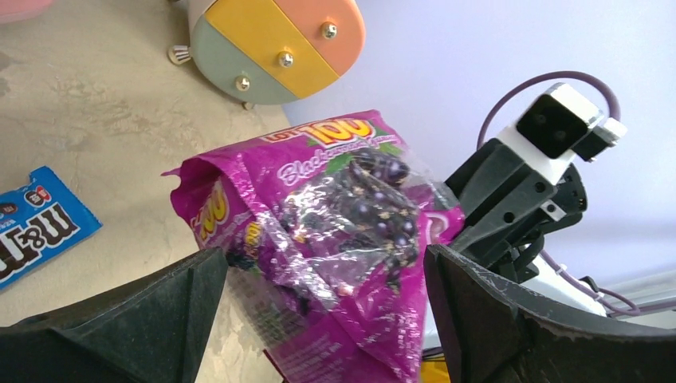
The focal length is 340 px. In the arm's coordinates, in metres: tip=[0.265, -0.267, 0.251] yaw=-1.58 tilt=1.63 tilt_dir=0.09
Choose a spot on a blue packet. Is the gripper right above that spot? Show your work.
Blue packet: pixel (48, 221)
Where the gripper would land: (325, 252)
Offset right in the picture ≈ -0.053 m
Offset up in the picture ≈ 0.085 m
Picture right, in the arm's axes = (cos(yaw), sin(yaw)) = (cos(-1.58), sin(-1.58)) = (-0.009, -1.000)
Picture up, in the arm's axes = (-sin(yaw), cos(yaw)) = (1.000, -0.009)
Move = offset right × picture right + offset up × picture up = -0.053 × (-0.009, -1.000) + 0.085 × (1.000, -0.009) = (0.085, 0.052) m
Goal = tip + move = (0.265, -0.267) + (0.085, 0.052) = (0.350, -0.215) m
Length of the move = √(0.085² + 0.052²) = 0.100 m
Lined up (within 0.02 m)? 0.100 ≥ 0.02, so no
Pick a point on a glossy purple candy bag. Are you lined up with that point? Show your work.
Glossy purple candy bag: pixel (313, 199)
Where the gripper would land: (325, 252)
Offset right in the picture ≈ -0.012 m
Offset up in the picture ≈ 0.023 m
Picture right, in the arm's axes = (cos(yaw), sin(yaw)) = (cos(-1.58), sin(-1.58)) = (-0.009, -1.000)
Picture up, in the arm's axes = (-sin(yaw), cos(yaw)) = (1.000, -0.009)
Move = offset right × picture right + offset up × picture up = -0.012 × (-0.009, -1.000) + 0.023 × (1.000, -0.009) = (0.023, 0.012) m
Goal = tip + move = (0.265, -0.267) + (0.023, 0.012) = (0.288, -0.255) m
Length of the move = √(0.023² + 0.012²) = 0.026 m
Lined up (within 0.02 m)? 0.026 ≥ 0.02, so no
